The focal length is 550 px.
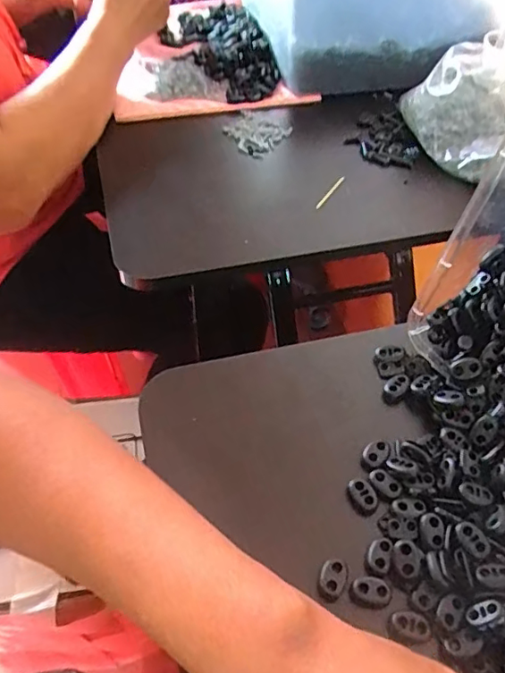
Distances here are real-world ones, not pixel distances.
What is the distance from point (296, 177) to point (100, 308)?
37.2 cm

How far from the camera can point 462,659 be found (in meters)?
0.28

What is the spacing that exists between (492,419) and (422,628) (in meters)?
0.13

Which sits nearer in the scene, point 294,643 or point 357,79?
point 294,643

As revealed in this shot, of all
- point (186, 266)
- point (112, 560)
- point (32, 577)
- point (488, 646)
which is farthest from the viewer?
point (32, 577)

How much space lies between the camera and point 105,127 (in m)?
0.57

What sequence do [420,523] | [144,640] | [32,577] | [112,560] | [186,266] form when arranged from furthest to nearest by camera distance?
1. [144,640]
2. [32,577]
3. [186,266]
4. [420,523]
5. [112,560]

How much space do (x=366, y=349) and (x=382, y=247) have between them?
136 millimetres

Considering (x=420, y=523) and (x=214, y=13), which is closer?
(x=420, y=523)

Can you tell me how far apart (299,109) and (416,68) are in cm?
14.4

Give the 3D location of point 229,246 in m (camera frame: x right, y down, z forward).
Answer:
(-0.020, -0.078, 0.471)

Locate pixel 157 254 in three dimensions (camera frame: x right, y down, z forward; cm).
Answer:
(-8.0, -7.0, 46.7)

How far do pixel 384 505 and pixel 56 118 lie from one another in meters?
0.43

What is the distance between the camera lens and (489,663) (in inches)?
11.12

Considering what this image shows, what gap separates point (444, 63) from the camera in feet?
1.73

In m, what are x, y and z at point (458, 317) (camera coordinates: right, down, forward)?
(0.145, -0.013, 0.380)

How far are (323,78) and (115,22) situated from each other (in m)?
0.23

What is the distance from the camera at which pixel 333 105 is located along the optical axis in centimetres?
64.0

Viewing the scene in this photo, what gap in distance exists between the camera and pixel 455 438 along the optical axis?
1.156 ft

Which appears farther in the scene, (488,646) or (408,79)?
(408,79)

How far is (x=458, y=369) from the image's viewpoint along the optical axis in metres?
0.37

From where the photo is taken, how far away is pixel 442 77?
53.2cm

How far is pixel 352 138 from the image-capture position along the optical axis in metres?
0.59
